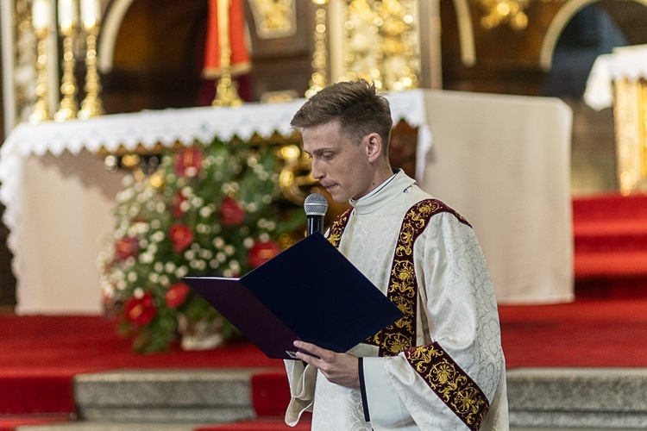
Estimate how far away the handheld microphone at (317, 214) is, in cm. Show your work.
Edges: (315, 192), (319, 233)
Physical size across the view ≈ 8.0 cm
Size in pixels = √((319 − 315)² + (233 − 192)²) = 41 px
Focal length ≈ 2040 px
Depth = focal length × physical size / size in pixels = 2040 × 8.0 / 41 = 398.0 cm
